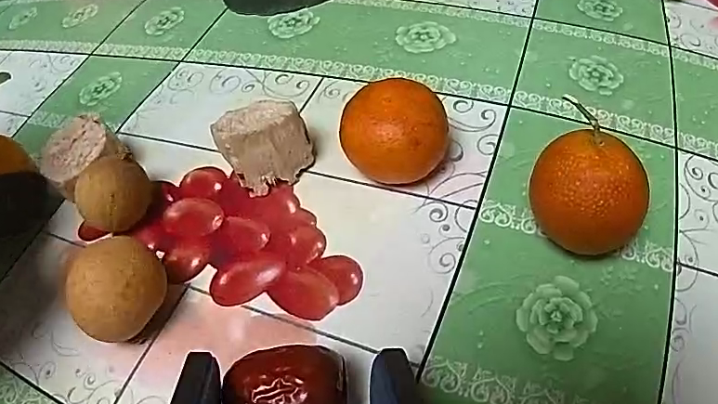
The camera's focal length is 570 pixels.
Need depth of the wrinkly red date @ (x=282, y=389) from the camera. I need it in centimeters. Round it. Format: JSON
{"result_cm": 12}

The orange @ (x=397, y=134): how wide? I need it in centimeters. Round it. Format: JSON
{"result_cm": 3}

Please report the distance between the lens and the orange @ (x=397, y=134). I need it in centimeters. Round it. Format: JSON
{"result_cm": 15}

